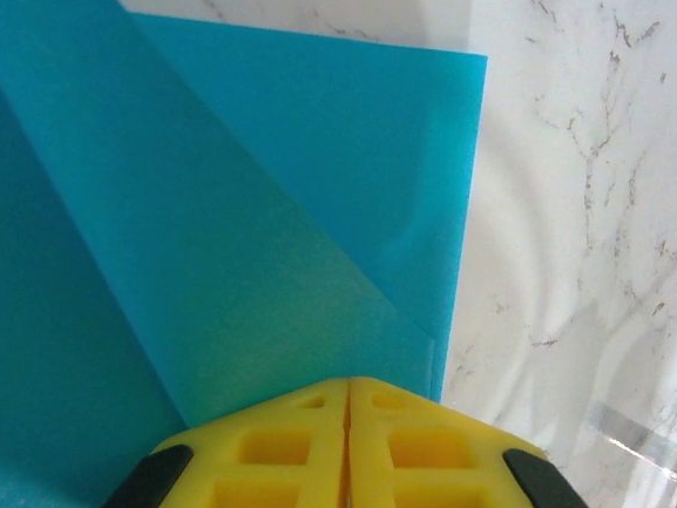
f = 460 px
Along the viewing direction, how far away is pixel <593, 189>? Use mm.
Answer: 138 millimetres.
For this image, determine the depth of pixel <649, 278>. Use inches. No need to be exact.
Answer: 8 inches.
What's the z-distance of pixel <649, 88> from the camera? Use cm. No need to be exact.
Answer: 14 centimetres.
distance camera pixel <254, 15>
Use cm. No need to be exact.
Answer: 6 centimetres.
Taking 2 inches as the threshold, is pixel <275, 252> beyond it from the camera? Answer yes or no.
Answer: Yes.
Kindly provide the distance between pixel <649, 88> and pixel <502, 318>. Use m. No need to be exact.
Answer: 0.09 metres.
